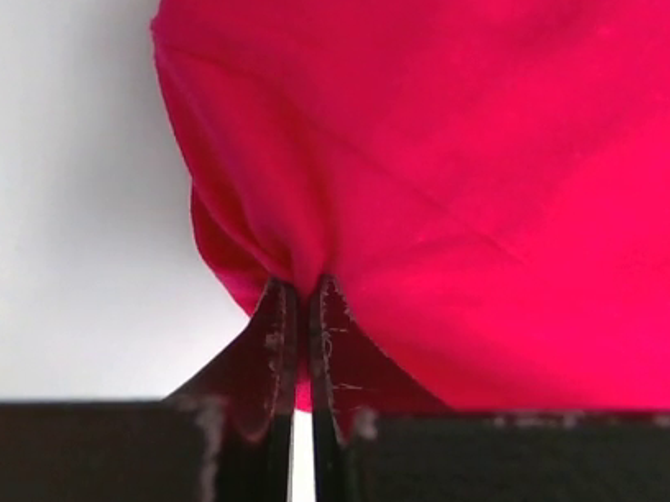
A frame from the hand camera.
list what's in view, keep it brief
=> pinkish-red cloth, dark gripper fingers, white surface
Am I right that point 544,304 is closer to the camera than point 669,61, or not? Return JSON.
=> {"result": false}
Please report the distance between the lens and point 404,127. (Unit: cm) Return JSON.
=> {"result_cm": 14.0}
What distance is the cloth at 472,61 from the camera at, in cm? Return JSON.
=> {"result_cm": 13.5}
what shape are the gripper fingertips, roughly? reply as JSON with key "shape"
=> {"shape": "tapered"}
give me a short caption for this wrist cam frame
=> Gripper pinching bright fabric
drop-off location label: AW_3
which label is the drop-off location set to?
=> The drop-off location label is AW_3.
